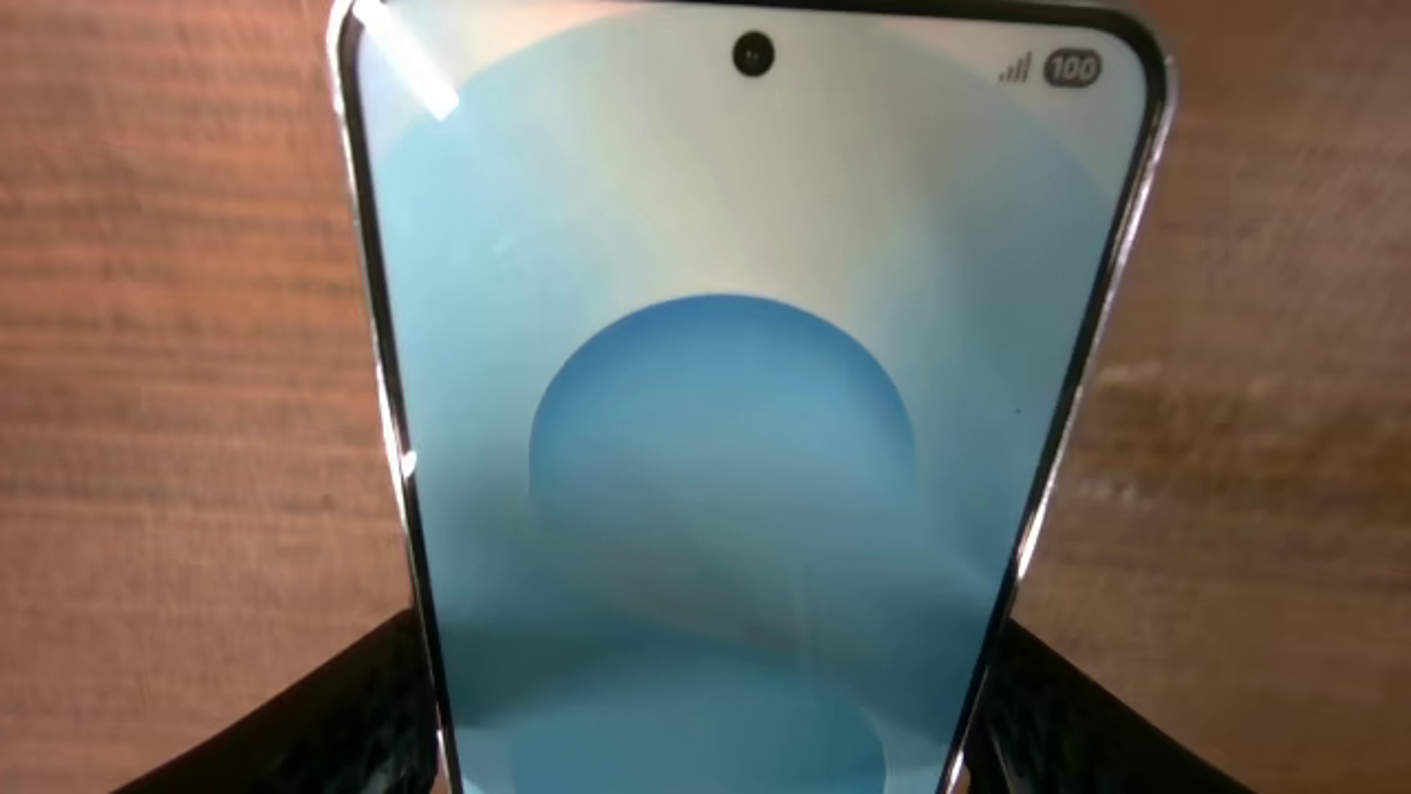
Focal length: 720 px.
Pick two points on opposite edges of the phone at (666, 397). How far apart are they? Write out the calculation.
Physical size ~ 6.6 cm
Endpoints: (384, 397), (1074, 397)
Apparent size = 1074 - 384 = 690 px
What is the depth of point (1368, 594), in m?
0.094
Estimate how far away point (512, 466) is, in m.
0.069
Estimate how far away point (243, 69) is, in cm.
6.7
